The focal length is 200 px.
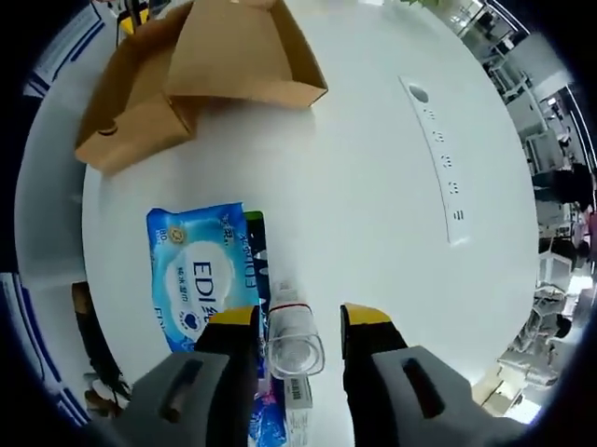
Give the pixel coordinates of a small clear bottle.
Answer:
(291, 339)

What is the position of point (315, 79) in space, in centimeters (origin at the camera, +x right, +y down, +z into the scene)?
(1.9, -16.1, 18.2)

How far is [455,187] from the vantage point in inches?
9.07

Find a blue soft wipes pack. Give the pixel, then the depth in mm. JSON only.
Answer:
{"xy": [201, 265], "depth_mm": 153}

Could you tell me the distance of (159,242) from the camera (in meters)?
0.154

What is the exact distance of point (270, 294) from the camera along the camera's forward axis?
0.627ft

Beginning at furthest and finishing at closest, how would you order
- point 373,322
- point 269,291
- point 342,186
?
point 342,186 > point 269,291 > point 373,322

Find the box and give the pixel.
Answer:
[187, 64]

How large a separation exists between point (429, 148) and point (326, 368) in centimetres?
33.3

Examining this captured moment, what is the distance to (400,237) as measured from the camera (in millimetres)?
213

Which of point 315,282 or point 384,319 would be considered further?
point 315,282

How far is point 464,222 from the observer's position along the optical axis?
0.227 m

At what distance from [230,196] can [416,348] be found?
20.2cm

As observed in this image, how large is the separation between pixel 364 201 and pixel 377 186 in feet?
0.086

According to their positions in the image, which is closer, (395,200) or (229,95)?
(229,95)

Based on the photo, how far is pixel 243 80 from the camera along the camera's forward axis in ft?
0.457

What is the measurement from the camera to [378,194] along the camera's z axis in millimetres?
215

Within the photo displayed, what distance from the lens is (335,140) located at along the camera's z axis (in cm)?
21.6

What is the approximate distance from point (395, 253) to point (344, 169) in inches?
4.52

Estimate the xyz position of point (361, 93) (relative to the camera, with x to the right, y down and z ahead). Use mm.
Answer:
(88, -180, 227)

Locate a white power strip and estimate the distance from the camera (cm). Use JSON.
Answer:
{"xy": [438, 159], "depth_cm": 23.1}
